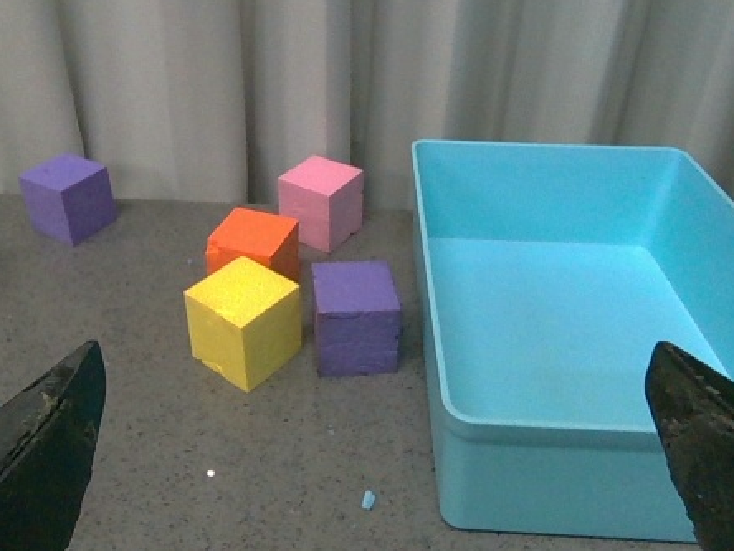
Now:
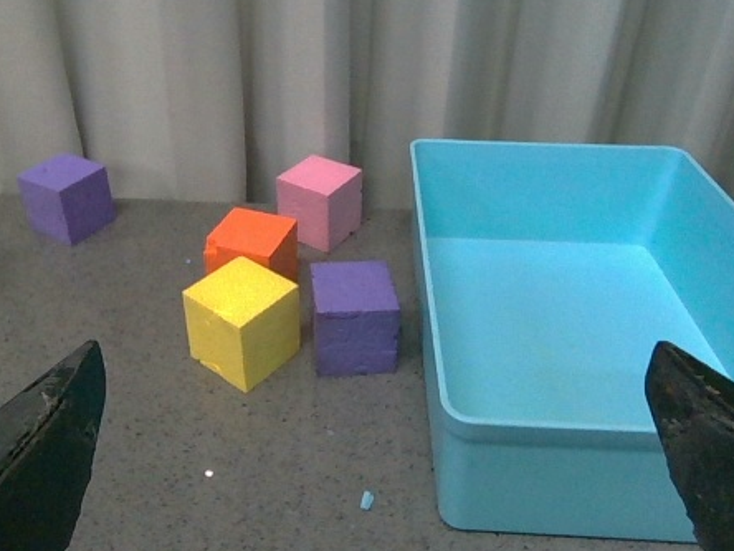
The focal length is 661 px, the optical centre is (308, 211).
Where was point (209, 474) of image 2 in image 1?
[210, 473]
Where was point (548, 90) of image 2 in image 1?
[549, 91]
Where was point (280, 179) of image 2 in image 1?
[281, 179]
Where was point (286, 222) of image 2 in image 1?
[288, 222]
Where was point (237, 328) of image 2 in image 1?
[238, 328]
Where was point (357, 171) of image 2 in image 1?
[359, 171]
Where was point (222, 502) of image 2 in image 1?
[223, 501]
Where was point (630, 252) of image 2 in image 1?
[631, 253]
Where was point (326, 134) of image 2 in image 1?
[327, 135]
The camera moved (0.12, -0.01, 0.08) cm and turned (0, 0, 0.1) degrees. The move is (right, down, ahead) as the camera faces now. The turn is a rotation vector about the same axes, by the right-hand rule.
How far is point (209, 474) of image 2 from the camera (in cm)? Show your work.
In image 1: (210, 473)
Lens distortion: small
Corrected for the turn = (210, 473) rotated by (0, 0, -0.1) degrees = (210, 473)
Disparity in x = 210 - 209 = 1 px, too small to triangulate
Depth ≈ 40.9 cm
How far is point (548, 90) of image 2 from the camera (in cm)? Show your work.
In image 1: (549, 91)
Lens distortion: small
Corrected for the turn = (549, 91) rotated by (0, 0, -0.1) degrees = (549, 91)
Disparity in x = 549 - 548 = 1 px, too small to triangulate
Depth ≈ 66.3 cm
